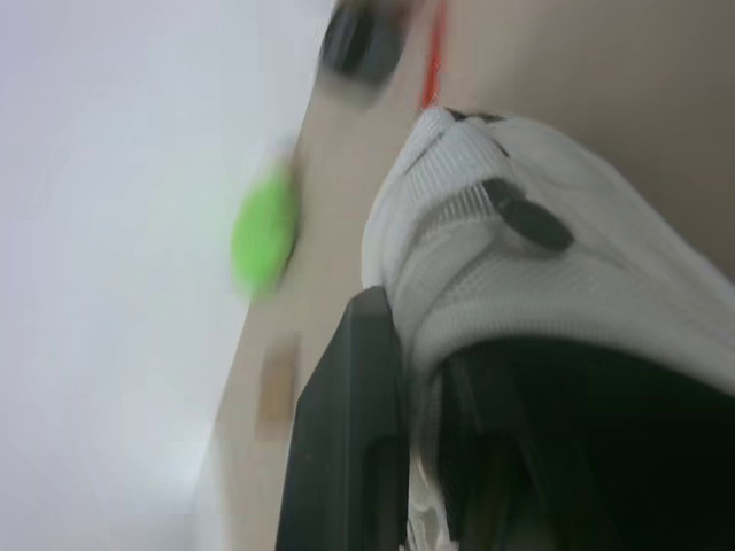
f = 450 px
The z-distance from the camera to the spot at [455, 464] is 0.06 metres.
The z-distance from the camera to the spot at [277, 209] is 0.40 metres.
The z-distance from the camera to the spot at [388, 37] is 0.28 metres.
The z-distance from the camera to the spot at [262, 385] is 0.41 metres.
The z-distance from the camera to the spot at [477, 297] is 0.07 metres.
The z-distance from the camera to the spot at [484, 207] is 0.07 metres.
